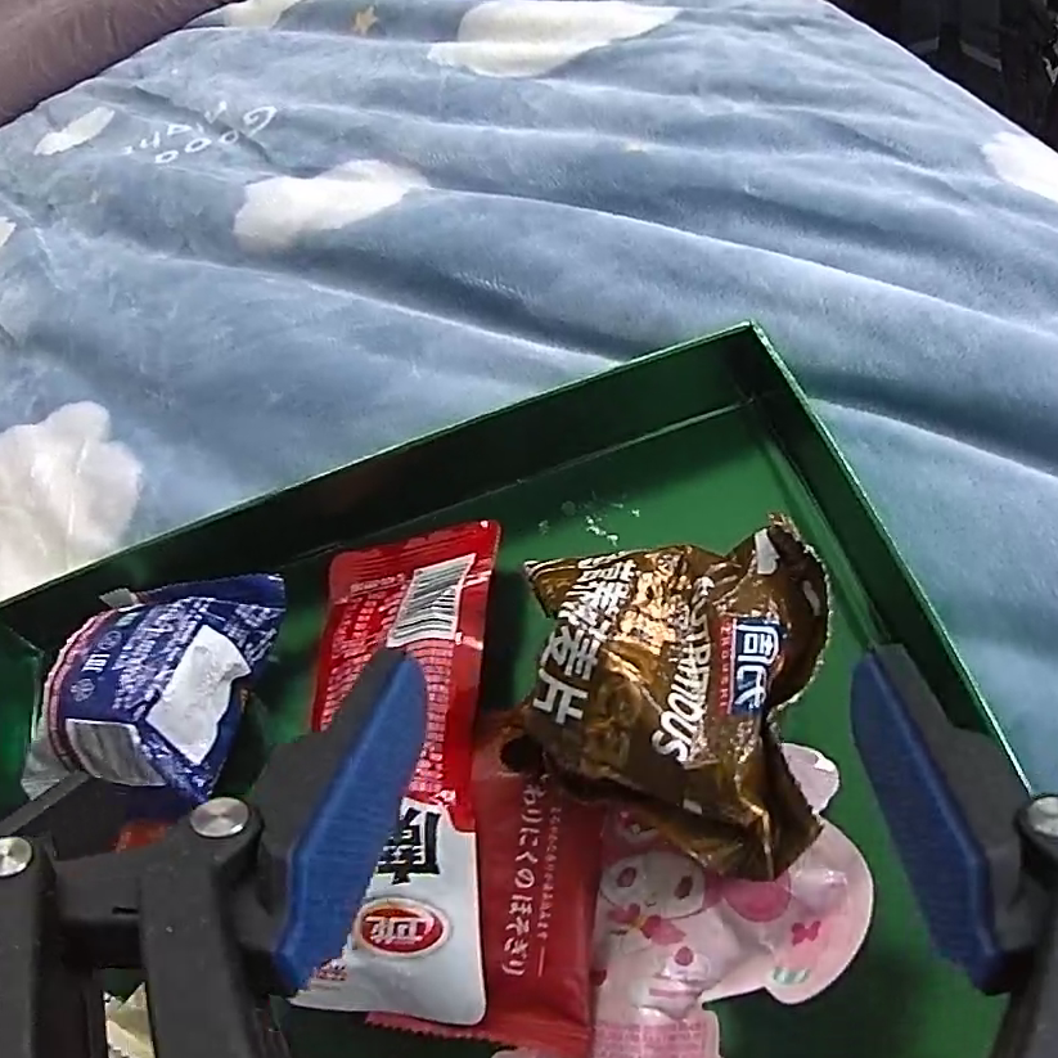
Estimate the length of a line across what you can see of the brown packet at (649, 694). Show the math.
Real size: about 5.3 cm
Opposite edges: (534, 691), (793, 698)
Size in the image = sqrt((793 - 534)^2 + (698 - 691)^2) = 259 px
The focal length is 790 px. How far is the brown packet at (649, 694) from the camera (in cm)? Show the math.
Distance from the camera = focal length * real size / size in the image = 790 * 5.3 / 259 = 16.2 cm
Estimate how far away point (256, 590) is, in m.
0.218
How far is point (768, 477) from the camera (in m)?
0.236
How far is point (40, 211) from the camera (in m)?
0.486
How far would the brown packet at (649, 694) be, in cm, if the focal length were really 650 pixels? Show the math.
Distance from the camera = focal length * real size / size in the image = 650 * 5.3 / 259 = 13.3 cm
